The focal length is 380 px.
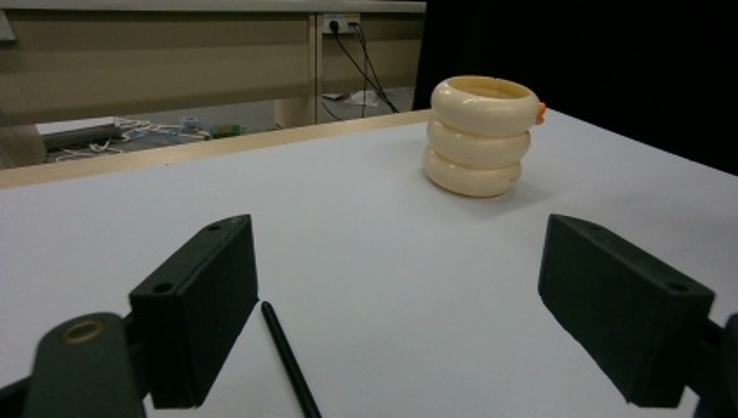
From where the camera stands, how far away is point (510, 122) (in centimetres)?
33.0

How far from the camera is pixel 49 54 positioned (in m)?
1.13

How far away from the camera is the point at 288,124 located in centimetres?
215.7

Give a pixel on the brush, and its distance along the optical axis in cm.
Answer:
(288,361), 20.8 cm

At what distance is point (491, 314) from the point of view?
251 millimetres

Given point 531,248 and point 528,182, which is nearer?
point 531,248

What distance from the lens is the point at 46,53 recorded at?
1.12m

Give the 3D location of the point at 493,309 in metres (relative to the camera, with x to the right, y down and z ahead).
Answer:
(0.086, 0.068, 0.256)

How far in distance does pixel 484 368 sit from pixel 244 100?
1621mm

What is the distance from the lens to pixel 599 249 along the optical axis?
7.9 centimetres

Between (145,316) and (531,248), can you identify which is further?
(531,248)

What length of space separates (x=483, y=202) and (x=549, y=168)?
0.14 m

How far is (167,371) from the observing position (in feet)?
0.22

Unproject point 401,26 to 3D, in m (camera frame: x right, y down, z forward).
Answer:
(0.161, -0.859, 1.777)

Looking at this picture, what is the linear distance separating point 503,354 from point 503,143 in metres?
0.19

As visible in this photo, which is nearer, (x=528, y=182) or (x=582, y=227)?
(x=582, y=227)

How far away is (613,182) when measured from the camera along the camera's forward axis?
429 mm

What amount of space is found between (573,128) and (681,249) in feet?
1.00
